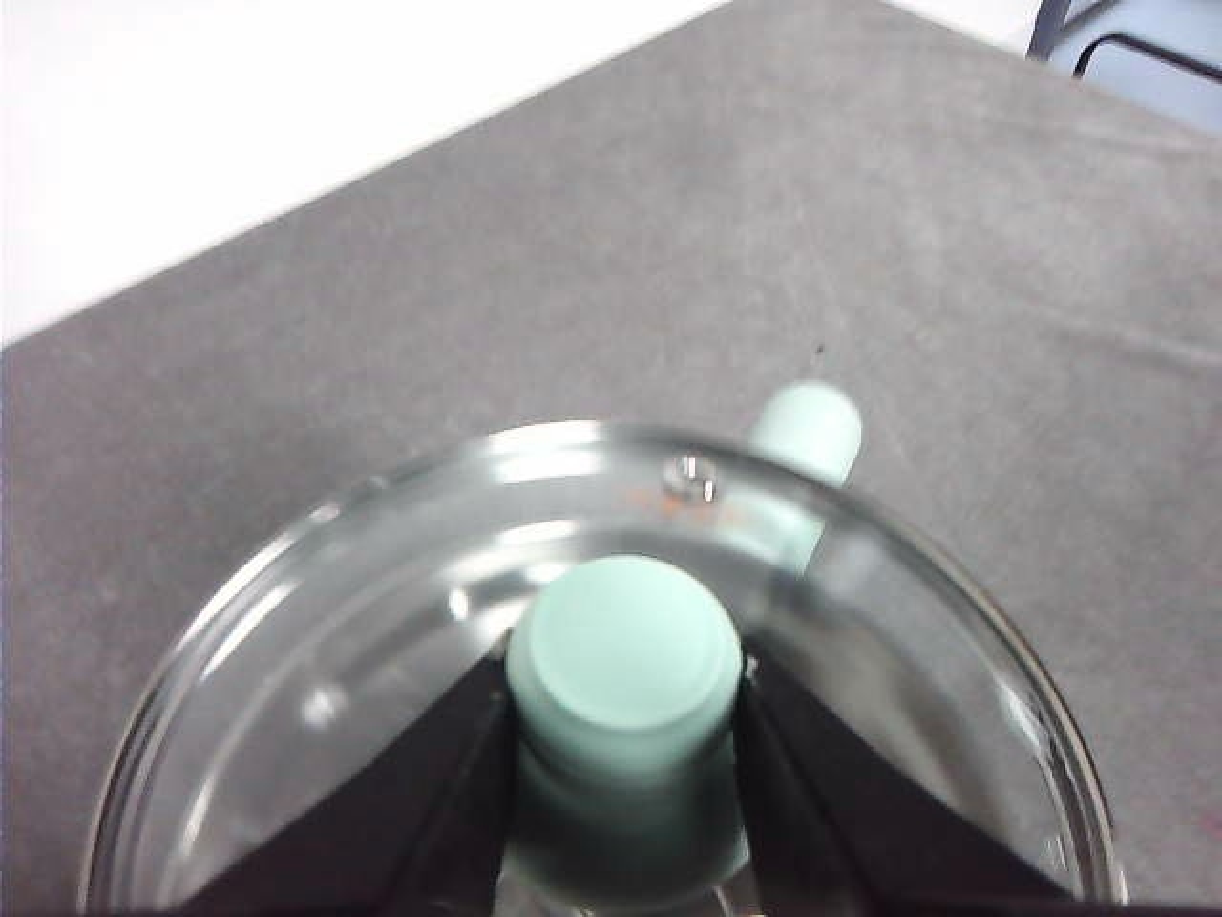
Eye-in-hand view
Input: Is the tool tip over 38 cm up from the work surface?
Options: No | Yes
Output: No
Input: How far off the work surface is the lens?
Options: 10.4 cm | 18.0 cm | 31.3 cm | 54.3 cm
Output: 31.3 cm
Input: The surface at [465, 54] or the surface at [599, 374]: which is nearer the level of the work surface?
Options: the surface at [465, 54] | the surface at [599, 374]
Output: the surface at [599, 374]
